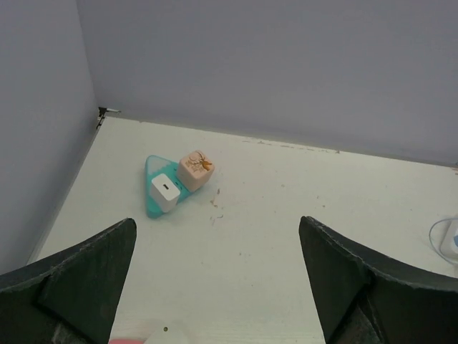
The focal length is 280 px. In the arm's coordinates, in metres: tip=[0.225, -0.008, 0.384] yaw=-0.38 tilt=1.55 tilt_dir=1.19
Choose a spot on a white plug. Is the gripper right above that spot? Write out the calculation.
White plug: pixel (164, 193)
Spot straight below the gripper: below the image
Gap right in the image ≈ -0.062 m
Gap up in the image ≈ 0.224 m
Image right, in the arm's axes = (cos(yaw), sin(yaw)) = (cos(-0.38), sin(-0.38)) = (0.929, -0.371)
Image up, in the arm's axes = (-sin(yaw), cos(yaw)) = (0.371, 0.929)
Move = gap right · image right + gap up · image up = -0.062 · (0.929, -0.371) + 0.224 · (0.371, 0.929) = (0.026, 0.231) m
Goal = tip + move = (0.225, -0.008) + (0.026, 0.231) = (0.251, 0.223) m
Distance to move = √(0.026² + 0.231²) = 0.232 m
Lined up (within 0.02 m)? 0.232 ≥ 0.02, so no
